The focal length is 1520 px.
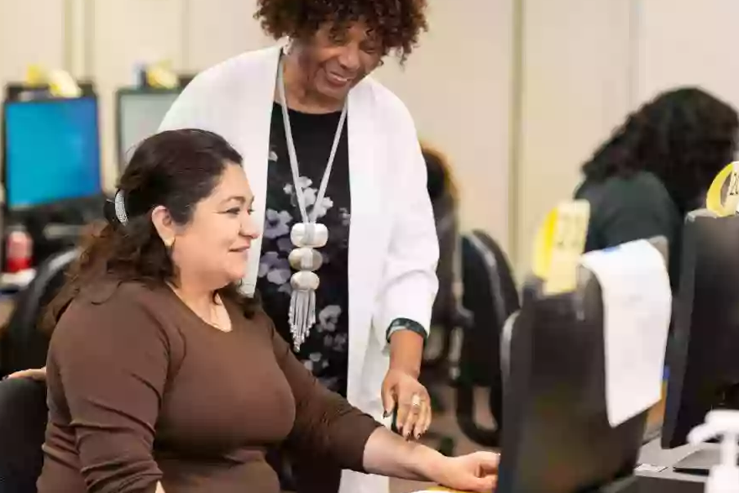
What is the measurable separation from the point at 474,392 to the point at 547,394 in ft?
8.75

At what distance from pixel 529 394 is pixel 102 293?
30.2 inches

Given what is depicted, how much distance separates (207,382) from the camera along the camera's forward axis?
6.67 ft

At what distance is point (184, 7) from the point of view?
251 inches

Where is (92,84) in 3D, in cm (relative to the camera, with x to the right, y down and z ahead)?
(-100, -58, 544)

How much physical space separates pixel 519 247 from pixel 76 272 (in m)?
4.09

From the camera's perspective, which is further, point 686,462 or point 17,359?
point 17,359

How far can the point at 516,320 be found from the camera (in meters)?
1.44

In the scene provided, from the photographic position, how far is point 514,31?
5.99 m

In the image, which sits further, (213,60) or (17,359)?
(213,60)

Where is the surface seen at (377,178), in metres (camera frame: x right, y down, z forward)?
(0.01, -0.12, 2.58)

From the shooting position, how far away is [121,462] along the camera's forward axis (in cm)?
191

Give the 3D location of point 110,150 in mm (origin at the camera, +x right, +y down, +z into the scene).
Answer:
(-1092, -404, 6374)

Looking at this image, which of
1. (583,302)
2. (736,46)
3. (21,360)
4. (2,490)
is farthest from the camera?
(736,46)

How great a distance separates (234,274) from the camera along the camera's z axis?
211 centimetres

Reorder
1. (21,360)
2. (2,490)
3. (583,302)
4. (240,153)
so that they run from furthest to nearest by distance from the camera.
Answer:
(21,360) > (240,153) > (2,490) > (583,302)

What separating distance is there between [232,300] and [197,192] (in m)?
0.20

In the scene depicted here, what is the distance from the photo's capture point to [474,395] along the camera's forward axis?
164 inches

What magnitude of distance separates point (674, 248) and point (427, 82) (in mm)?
2559

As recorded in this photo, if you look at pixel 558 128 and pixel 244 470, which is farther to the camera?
pixel 558 128

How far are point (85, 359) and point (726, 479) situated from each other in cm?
87

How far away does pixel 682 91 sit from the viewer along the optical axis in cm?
386

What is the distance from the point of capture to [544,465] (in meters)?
1.50
